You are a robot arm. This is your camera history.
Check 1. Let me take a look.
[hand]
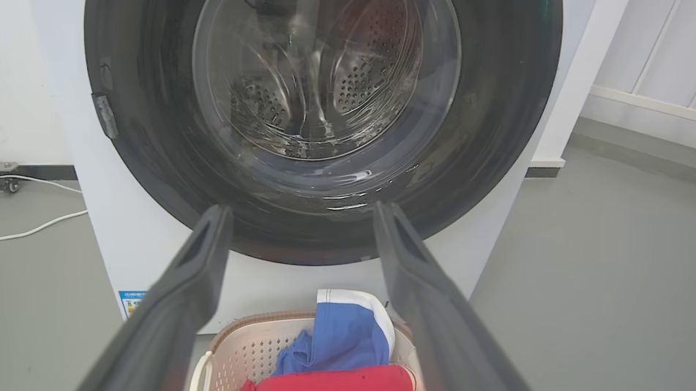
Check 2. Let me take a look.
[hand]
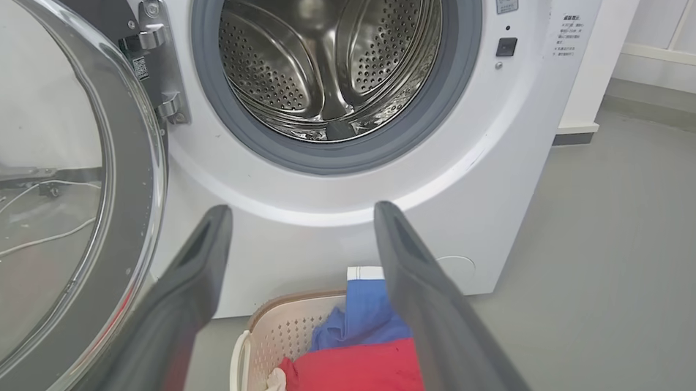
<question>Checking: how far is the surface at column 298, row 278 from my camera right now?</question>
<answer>Around 60.8 cm.</answer>
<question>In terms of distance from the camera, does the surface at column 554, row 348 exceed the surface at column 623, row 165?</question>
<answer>No.</answer>
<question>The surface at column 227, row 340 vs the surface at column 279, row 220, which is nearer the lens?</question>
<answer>The surface at column 279, row 220 is nearer the lens.</answer>
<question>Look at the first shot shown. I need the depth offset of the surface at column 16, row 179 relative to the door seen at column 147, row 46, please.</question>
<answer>The gap is 62.1 cm.</answer>
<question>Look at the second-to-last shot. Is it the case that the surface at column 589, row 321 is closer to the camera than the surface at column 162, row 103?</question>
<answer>No.</answer>
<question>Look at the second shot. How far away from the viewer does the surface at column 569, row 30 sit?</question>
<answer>The surface at column 569, row 30 sits about 43.5 cm away.</answer>
